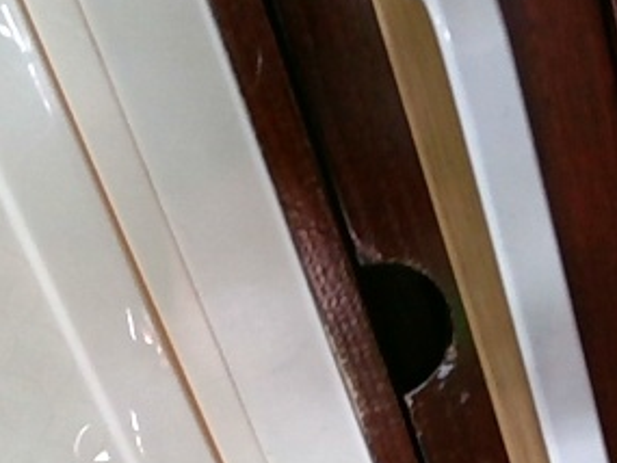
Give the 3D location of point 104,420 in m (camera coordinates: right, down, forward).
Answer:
(-0.055, 0.052, 0.235)

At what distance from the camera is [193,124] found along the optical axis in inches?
8.45

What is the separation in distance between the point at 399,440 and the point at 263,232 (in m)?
0.073

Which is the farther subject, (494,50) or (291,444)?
(291,444)

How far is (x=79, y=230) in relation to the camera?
22.0cm

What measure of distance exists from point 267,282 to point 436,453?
73 mm

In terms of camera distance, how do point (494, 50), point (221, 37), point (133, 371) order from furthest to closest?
point (133, 371), point (221, 37), point (494, 50)

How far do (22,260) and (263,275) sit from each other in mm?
60

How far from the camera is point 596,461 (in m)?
0.208

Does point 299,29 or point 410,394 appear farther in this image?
point 410,394

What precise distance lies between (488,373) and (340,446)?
4.8 centimetres

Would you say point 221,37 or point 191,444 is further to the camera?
point 191,444

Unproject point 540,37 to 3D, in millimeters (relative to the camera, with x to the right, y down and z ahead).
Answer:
(60, -50, 213)

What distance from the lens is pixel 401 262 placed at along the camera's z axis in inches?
8.93

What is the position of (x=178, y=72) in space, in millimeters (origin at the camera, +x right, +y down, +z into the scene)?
(-31, -38, 211)

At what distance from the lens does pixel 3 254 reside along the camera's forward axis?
0.725ft

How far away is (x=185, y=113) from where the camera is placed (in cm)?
21.4

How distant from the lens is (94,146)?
0.215m

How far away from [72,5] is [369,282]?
99mm

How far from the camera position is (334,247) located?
223 mm

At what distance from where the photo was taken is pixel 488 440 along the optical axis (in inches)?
9.55

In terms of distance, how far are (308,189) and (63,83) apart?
0.207 ft

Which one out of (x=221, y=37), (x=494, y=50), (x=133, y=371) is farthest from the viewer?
(x=133, y=371)
